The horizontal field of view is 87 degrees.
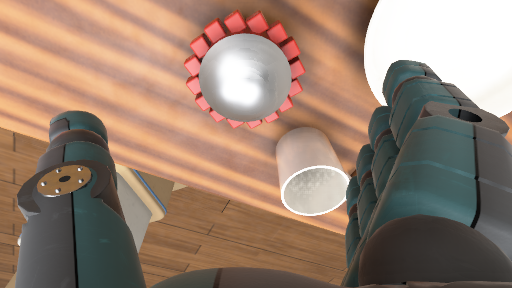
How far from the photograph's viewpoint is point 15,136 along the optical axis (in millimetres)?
1397

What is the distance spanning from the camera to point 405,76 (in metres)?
0.134

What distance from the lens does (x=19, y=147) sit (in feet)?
4.712

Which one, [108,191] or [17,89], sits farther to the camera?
[17,89]

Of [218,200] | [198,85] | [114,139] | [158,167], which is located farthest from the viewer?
[218,200]

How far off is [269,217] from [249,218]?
0.136m

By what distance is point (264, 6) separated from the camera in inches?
10.86

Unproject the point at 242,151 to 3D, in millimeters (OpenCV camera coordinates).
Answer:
(-19, 11, 380)

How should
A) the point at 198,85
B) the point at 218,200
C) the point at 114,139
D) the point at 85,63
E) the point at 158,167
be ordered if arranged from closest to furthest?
the point at 198,85
the point at 85,63
the point at 114,139
the point at 158,167
the point at 218,200

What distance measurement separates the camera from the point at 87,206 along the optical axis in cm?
9.7

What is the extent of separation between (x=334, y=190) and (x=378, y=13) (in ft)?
0.660

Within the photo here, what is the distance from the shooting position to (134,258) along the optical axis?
0.092 metres

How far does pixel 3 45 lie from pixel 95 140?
25.5 centimetres

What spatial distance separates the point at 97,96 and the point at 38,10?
0.097m

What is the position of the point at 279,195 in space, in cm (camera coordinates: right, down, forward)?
(3.8, 8.3, 43.4)

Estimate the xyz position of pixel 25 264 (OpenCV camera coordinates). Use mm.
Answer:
(-69, 36, 81)

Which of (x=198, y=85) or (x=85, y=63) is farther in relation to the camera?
(x=85, y=63)

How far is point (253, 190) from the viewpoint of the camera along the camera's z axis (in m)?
0.425

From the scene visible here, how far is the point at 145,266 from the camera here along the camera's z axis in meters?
2.118

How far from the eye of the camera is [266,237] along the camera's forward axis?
1971mm

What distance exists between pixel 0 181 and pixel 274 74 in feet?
6.597

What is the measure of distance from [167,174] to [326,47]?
276 millimetres

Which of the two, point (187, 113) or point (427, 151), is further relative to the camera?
point (187, 113)
